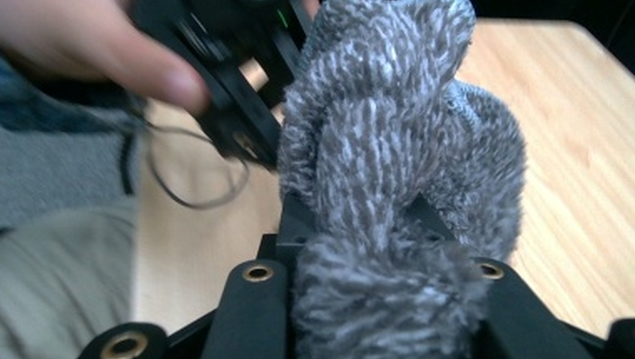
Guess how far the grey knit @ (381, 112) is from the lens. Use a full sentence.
The depth of the grey knit @ (381, 112) is 8.4 cm.
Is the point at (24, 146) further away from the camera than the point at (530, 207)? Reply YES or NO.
YES.
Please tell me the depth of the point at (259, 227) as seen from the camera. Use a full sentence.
The point at (259, 227) sits 26.2 cm from the camera.
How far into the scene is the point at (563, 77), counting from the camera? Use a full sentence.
Looking through the camera, the point at (563, 77) is about 45.5 cm away.
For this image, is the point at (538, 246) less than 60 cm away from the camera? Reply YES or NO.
YES.
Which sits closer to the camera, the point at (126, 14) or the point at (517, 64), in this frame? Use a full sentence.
Between the point at (517, 64) and the point at (126, 14), the nearer to the camera turns out to be the point at (126, 14).
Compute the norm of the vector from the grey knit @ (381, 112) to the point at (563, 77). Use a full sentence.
The straight-line distance between the grey knit @ (381, 112) and the point at (563, 77) is 48.7 cm.
